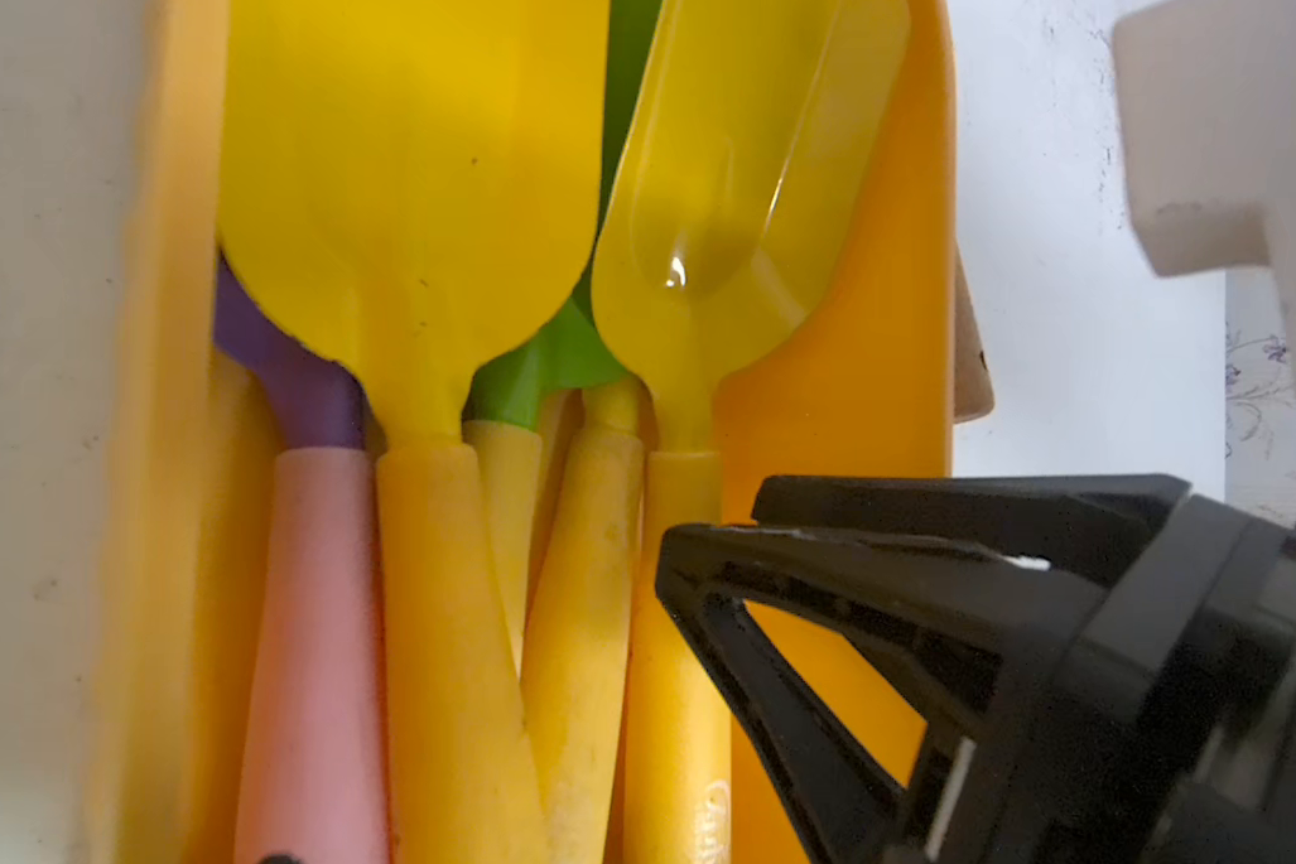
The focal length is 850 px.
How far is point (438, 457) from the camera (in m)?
0.144
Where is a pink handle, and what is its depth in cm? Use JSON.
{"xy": [314, 748], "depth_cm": 13.3}
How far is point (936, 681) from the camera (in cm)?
13.2
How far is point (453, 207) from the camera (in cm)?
14.9
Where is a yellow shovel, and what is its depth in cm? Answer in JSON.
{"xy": [785, 23], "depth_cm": 18.8}
